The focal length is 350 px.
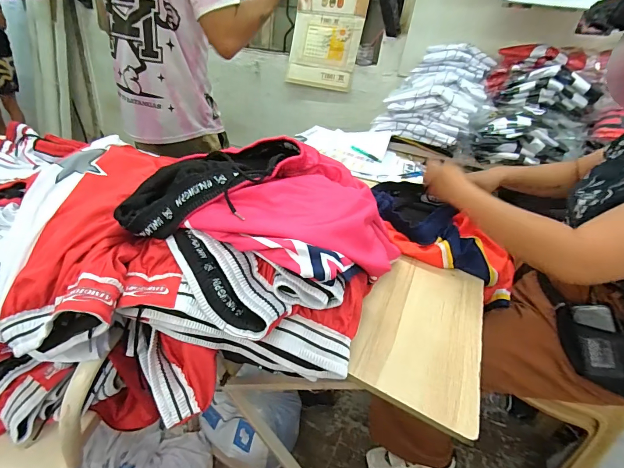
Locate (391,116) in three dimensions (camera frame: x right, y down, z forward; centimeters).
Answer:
(26.6, -40.8, 125.3)

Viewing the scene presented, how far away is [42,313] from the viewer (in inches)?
15.80

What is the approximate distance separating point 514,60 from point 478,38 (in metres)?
0.203

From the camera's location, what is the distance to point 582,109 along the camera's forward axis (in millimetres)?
1204

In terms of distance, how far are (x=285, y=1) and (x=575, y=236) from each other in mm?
1796

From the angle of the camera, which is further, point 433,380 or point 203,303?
point 433,380

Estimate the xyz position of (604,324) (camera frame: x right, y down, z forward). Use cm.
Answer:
(51.6, 16.2, 69.4)

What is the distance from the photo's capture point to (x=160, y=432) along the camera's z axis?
94.8 centimetres

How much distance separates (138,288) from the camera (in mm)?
411

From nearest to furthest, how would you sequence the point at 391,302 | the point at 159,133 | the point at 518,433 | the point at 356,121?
the point at 391,302 → the point at 159,133 → the point at 518,433 → the point at 356,121

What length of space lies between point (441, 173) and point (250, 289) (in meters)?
0.521

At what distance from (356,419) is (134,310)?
967 mm

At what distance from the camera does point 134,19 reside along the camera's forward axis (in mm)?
865

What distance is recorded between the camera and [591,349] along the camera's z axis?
698 mm

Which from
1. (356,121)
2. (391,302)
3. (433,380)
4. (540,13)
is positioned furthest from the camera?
(356,121)

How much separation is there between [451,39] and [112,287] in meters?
1.683

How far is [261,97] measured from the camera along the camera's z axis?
1.966 meters

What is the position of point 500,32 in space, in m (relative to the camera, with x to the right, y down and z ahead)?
(0.725, -0.788, 1.466)

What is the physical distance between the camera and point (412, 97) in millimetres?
1200

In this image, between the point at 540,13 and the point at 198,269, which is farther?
the point at 540,13

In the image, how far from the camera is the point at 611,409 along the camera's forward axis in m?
0.826

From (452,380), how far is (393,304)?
0.150m
